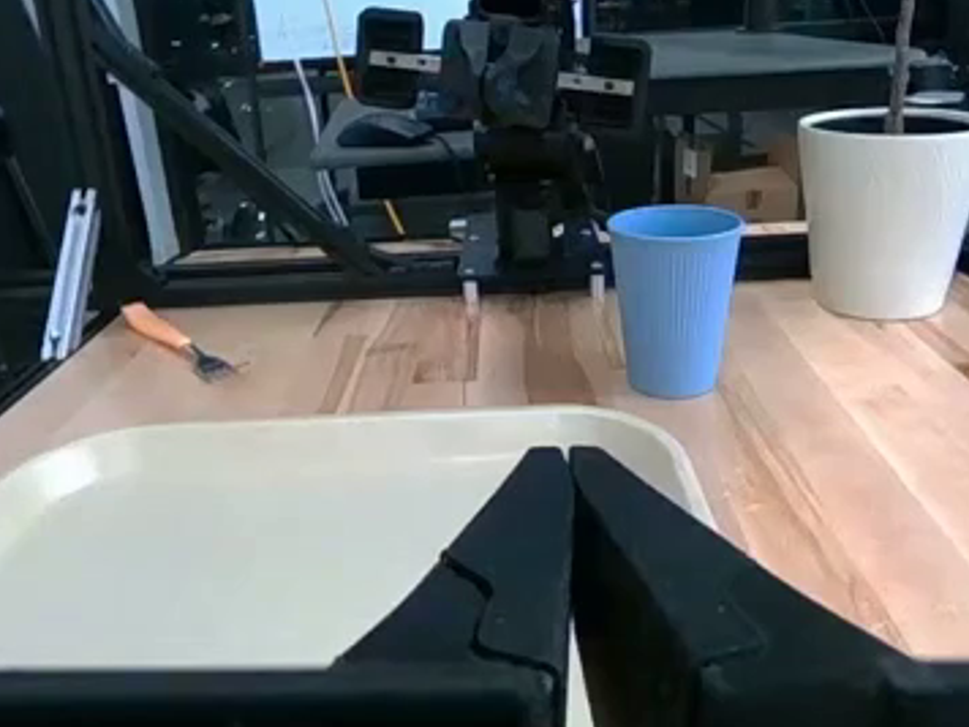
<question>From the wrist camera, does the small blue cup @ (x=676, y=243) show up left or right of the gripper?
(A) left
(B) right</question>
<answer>B</answer>
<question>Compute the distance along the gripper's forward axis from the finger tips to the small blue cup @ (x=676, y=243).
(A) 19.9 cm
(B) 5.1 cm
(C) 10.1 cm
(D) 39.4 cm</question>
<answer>D</answer>
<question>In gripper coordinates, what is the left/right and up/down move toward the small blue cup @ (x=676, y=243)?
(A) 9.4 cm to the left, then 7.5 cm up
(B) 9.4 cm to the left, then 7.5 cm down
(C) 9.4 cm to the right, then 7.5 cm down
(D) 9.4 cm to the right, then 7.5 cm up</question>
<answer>C</answer>
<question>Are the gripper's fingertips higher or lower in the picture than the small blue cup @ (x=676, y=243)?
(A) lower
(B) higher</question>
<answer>A</answer>
